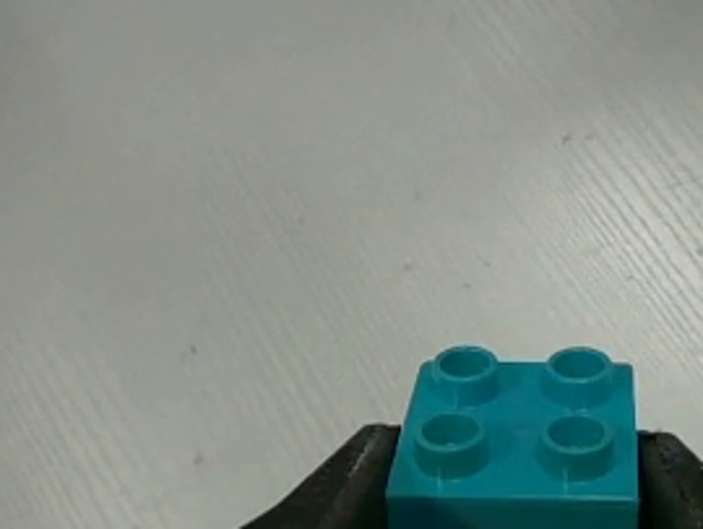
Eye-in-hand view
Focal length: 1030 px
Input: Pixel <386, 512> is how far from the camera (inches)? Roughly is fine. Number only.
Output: 5
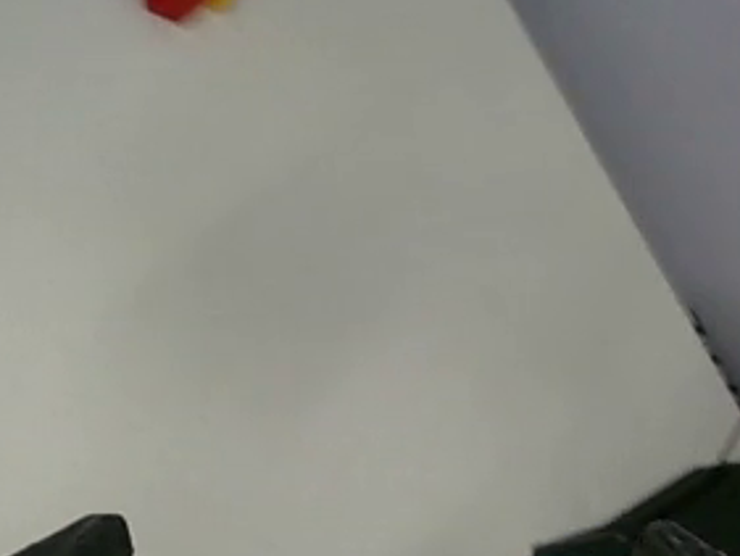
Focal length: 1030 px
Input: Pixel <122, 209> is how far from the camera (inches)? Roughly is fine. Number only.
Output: 19
